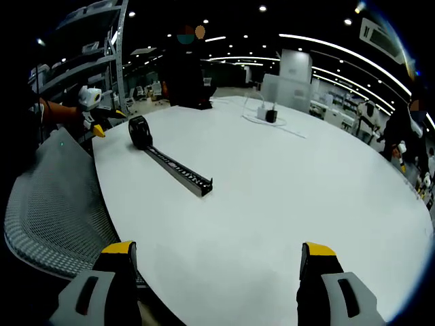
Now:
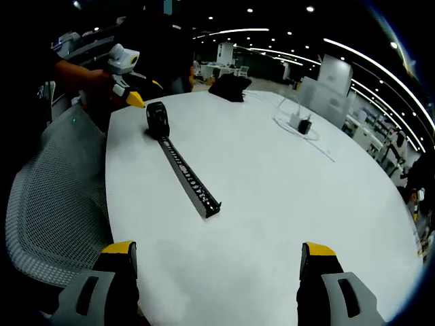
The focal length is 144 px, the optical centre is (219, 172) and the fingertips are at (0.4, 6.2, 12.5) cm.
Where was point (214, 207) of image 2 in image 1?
[207, 185]
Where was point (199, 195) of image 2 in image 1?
[192, 180]
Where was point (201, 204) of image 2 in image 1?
[195, 186]
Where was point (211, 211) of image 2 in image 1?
[206, 190]
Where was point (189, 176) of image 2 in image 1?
[179, 169]
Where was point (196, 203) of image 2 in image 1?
[189, 187]
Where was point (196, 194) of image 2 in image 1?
[188, 180]
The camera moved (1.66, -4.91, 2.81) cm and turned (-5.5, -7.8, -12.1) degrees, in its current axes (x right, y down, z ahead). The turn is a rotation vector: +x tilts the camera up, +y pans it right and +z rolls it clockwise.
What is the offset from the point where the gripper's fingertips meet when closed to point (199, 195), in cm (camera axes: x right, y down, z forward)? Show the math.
Same point in image 1: (192, 180)
Lens distortion: small
Corrected for the turn = (192, 180) rotated by (5.5, 7.8, 12.1) degrees = (212, 163)
Parallax in y = 163 − 195 = -32 px
Pixels from centre = 163 − 172 = -9 px
Depth = (focal length × move down − pixels from centre × move ahead) ÷ parallax = (144 × (-4.91) − (-9) × 2.81) ÷ (-32) = (-707.04 − (-25.29)) ÷ (-32) = -681.75 ÷ (-32) = 21.3 cm
Right of the camera ≈ -3.0 cm
Down from the camera ≈ 3.6 cm
From the fingertips = (right, down, depth) − fingertips = (-3.0, 3.6, 21.3) − (0.4, 6.2, 12.5) = (-3.4, -2.6, 8.8) cm
Between the fingers? no
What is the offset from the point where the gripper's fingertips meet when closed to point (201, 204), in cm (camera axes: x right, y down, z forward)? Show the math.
Same point in image 1: (195, 186)
Lens distortion: small
Corrected for the turn = (195, 186) rotated by (5.5, 7.8, 12.1) degrees = (214, 169)
Parallax in y = 169 − 204 = -35 px
Pixels from centre = 169 − 172 = -3 px
Depth = (focal length × move down − pixels from centre × move ahead) ÷ parallax = (144 × (-4.91) − (-3) × 2.81) ÷ (-35) = (-707.04 − (-8.43)) ÷ (-35) = -698.61 ÷ (-35) = 20.0 cm
Right of the camera = (x − centre x) × depth ÷ focal length = (201 − 219) × 20.0 ÷ 144 = -2.5 cm
Down from the camera = (y − centre y) × depth ÷ focal length = (204 − 172) × 20.0 ÷ 144 = 4.4 cm
From the fingertips = (right, down, depth) − fingertips = (-2.5, 4.4, 20.0) − (0.4, 6.2, 12.5) = (-2.9, -1.8, 7.5) cm
Between the fingers? no
